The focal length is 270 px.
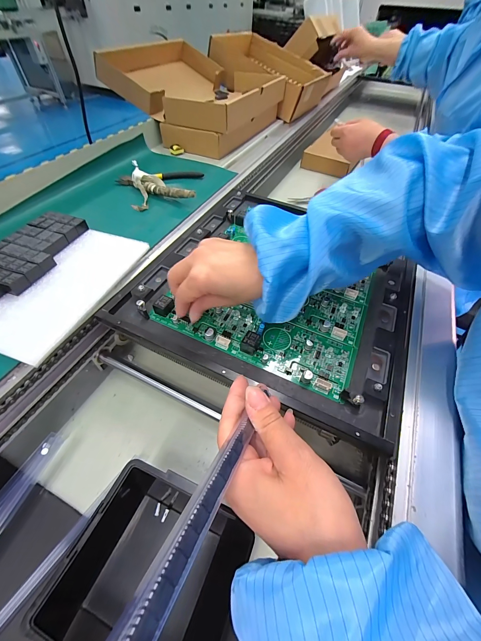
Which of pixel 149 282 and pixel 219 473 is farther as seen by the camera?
pixel 149 282

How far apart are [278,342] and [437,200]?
198mm

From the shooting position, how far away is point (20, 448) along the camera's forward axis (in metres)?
0.312

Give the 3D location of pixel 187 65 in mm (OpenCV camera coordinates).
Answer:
(-145, -696, 727)

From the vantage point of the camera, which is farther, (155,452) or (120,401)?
(120,401)

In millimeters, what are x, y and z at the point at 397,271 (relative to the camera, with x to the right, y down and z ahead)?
(215, -67, 365)

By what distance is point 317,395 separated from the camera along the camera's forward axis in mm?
264

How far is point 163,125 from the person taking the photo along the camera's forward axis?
0.565 metres

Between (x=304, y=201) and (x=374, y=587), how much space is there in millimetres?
725

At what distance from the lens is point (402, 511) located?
0.663ft

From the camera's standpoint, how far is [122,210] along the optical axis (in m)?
0.427

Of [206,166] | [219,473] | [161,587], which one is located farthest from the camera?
[206,166]

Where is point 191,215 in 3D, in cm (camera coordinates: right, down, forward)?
(-7.9, -16.9, 42.9)

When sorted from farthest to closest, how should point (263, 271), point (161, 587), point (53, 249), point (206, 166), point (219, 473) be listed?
point (206, 166)
point (53, 249)
point (263, 271)
point (219, 473)
point (161, 587)

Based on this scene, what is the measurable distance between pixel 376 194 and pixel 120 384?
1.240 feet

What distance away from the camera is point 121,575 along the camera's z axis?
0.246 metres

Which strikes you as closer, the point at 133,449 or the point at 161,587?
the point at 161,587

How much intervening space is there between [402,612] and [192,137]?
688 mm

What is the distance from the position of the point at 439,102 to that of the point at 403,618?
0.816 metres

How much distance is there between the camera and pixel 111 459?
0.313 m

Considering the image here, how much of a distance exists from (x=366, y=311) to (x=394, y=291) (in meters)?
0.048

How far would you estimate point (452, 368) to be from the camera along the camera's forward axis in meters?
0.289

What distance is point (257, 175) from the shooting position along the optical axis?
582mm
